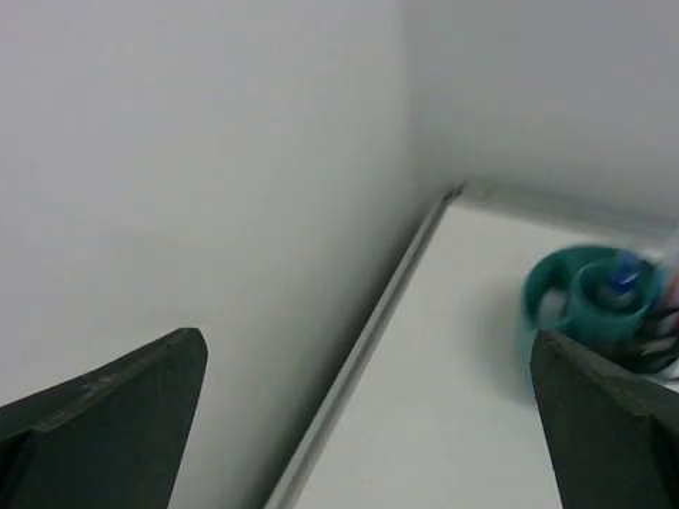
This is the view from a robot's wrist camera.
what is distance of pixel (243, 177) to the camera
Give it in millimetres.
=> 449
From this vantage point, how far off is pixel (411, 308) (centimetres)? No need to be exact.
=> 59
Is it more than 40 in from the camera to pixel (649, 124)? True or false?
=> False
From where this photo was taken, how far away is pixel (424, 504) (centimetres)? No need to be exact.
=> 46
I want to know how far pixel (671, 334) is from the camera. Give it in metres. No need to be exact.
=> 0.42
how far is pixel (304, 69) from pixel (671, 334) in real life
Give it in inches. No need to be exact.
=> 15
